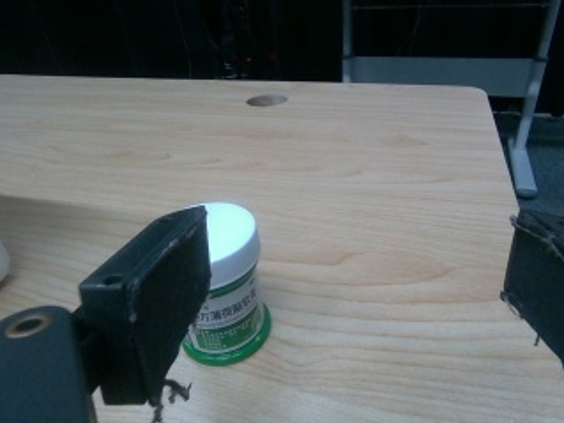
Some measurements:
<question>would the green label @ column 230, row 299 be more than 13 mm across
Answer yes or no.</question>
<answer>yes</answer>
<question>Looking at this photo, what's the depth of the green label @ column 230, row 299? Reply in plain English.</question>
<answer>The estimated depth of the green label @ column 230, row 299 from the camera is 14.1 cm.</answer>
